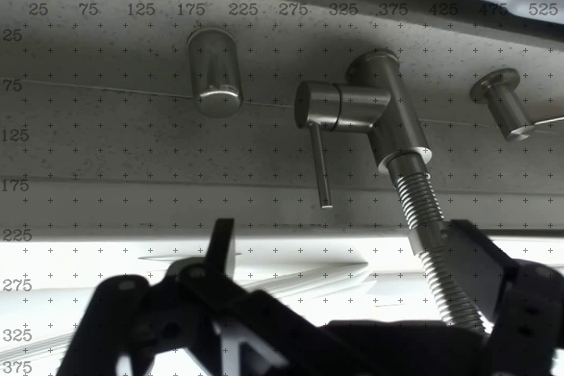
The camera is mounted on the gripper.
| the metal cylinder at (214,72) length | 80mm |
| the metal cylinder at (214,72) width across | 42mm |
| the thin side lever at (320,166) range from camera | 335mm |
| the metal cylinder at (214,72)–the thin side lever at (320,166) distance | 119mm |
